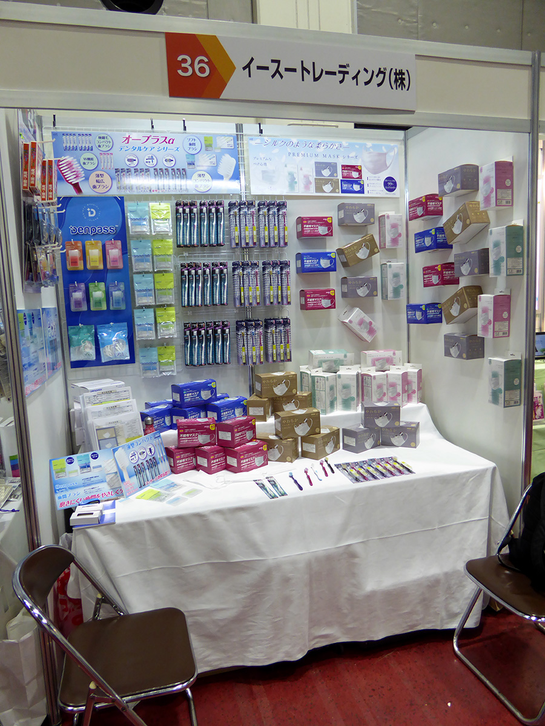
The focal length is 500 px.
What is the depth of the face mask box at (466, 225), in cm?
239.5
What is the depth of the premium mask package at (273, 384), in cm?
251.4
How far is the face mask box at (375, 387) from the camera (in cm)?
281.7
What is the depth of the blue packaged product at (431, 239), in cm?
266.1
